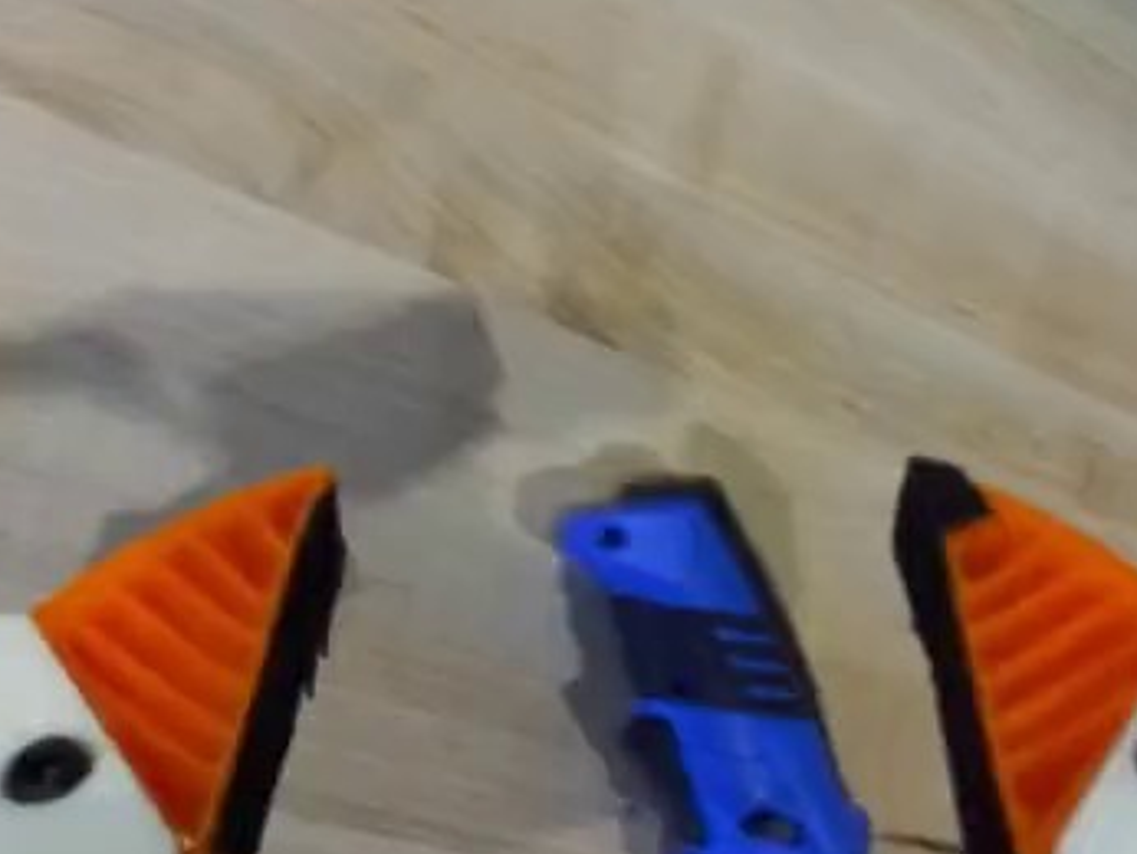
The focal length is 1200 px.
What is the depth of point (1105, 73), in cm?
38.0
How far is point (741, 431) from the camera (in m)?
0.33
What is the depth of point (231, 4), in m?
0.28
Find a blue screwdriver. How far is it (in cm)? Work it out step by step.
Position in the image: (727, 783)
Endpoints: (659, 817), (831, 752)
Size in the image = √((831 − 659)² + (817 − 752)²) = 184 px
Real size ≈ 4.6 cm
Depth = focal length × real size / size in the image = 1200 × 4.6 / 184 = 30.0 cm
